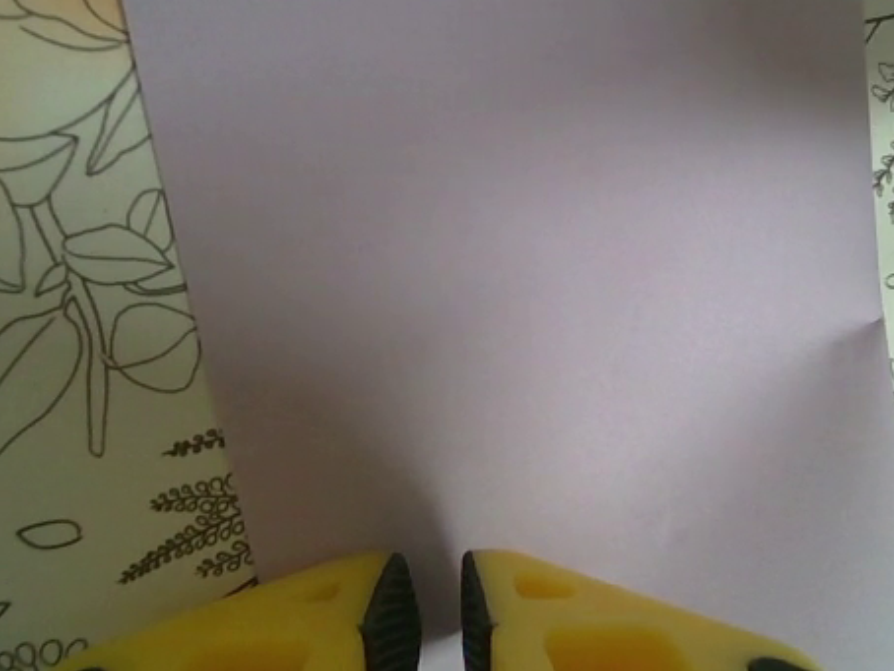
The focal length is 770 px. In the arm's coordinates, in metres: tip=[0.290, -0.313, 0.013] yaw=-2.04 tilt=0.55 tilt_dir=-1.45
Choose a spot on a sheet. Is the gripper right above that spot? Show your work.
Sheet: pixel (524, 223)
Going straight down, the gripper lands at: (425, 581)
Error right in the picture ≈ 0.014 m
Error up in the picture ≈ 0.044 m
Picture right, in the arm's axes = (cos(yaw), sin(yaw)) = (cos(-2.04), sin(-2.04)) = (-0.452, -0.892)
Picture up, in the arm's axes = (-sin(yaw), cos(yaw)) = (0.892, -0.452)
Move = error right × picture right + error up × picture up = 0.014 × (-0.452, -0.892) + 0.044 × (0.892, -0.452) = (0.033, -0.032) m
Goal = tip + move = (0.290, -0.313) + (0.033, -0.032) = (0.323, -0.345) m
Length of the move = √(0.033² + (-0.032)²) = 0.046 m
Lined up (within 0.02 m)? 0.046 ≥ 0.02, so no
